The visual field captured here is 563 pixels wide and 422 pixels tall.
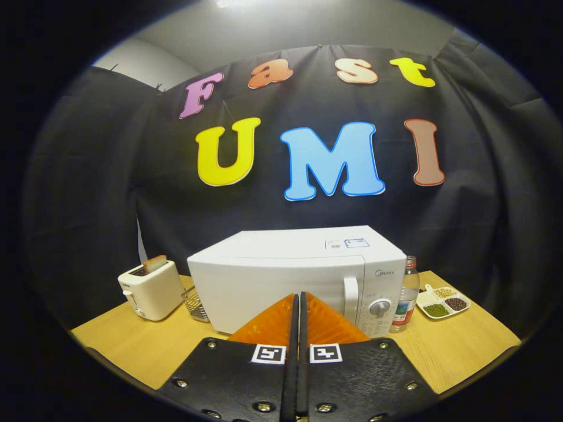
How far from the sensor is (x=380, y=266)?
25.3 centimetres

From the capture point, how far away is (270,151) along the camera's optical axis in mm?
662

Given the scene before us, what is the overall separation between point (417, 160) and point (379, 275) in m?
0.53

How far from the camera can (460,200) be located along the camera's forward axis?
470mm

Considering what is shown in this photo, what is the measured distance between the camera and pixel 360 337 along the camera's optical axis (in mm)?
72

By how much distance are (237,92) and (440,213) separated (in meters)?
1.03

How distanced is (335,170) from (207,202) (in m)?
0.51

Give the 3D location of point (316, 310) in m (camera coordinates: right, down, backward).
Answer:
(0.021, 0.075, -0.108)

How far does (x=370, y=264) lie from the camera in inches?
10.12

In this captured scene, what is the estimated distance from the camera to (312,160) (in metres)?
0.62

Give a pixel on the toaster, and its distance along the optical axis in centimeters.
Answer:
(152, 291), 39.8 centimeters

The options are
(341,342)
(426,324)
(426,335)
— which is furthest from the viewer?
(426,324)

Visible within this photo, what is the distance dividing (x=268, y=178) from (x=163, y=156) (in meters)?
0.59

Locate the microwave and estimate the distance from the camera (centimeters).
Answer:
(285,275), 29.0 centimeters

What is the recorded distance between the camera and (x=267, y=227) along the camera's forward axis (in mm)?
684

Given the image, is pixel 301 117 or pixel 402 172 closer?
pixel 402 172

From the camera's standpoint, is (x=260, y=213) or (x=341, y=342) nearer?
(x=341, y=342)

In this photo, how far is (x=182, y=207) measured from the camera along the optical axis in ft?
2.54

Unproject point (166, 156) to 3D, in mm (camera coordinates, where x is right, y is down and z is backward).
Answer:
(-576, -312, -791)

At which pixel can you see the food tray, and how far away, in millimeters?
(443,302), 320 millimeters
